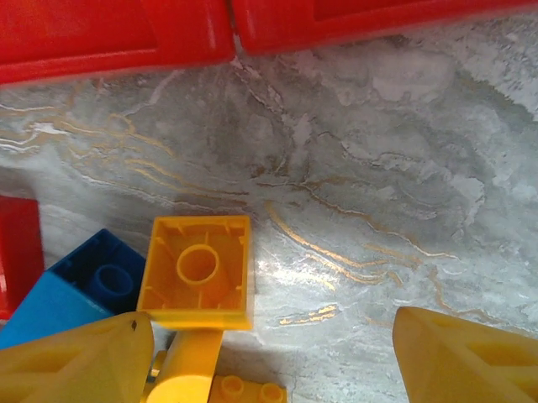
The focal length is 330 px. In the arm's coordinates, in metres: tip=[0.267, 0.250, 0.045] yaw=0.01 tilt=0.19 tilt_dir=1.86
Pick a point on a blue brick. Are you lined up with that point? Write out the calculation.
Blue brick: pixel (84, 290)
Where the gripper would land: (277, 274)
Gap right in the picture ≈ -0.056 m
Gap up in the picture ≈ 0.010 m (measured in the arm's xy plane; from this camera angle, the point appears below the landing spot)
Picture right, in the arm's axes = (cos(yaw), sin(yaw)) = (cos(0.01), sin(0.01)) = (1.000, 0.010)
Picture up, in the arm's axes = (-sin(yaw), cos(yaw)) = (-0.010, 1.000)
Move = gap right × picture right + gap up × picture up = -0.056 × (1.000, 0.010) + 0.010 × (-0.010, 1.000) = (-0.056, 0.009) m
Target = tip + move = (0.267, 0.250) + (-0.056, 0.009) = (0.211, 0.259) m
Distance to move = √((-0.056)² + 0.009²) = 0.057 m
Lined up (within 0.02 m)? 0.057 ≥ 0.02, so no
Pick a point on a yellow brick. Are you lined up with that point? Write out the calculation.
Yellow brick: pixel (197, 270)
Where the gripper would land: (277, 274)
Gap right in the picture ≈ -0.025 m
Gap up in the picture ≈ 0.010 m
Picture right, in the arm's axes = (cos(yaw), sin(yaw)) = (cos(0.01), sin(0.01)) = (1.000, 0.010)
Picture up, in the arm's axes = (-sin(yaw), cos(yaw)) = (-0.010, 1.000)
Move = gap right × picture right + gap up × picture up = -0.025 × (1.000, 0.010) + 0.010 × (-0.010, 1.000) = (-0.025, 0.010) m
Target = tip + move = (0.267, 0.250) + (-0.025, 0.010) = (0.242, 0.260) m
Distance to move = √((-0.025)² + 0.010²) = 0.027 m
Lined up (within 0.02 m)? 0.027 ≥ 0.02, so no
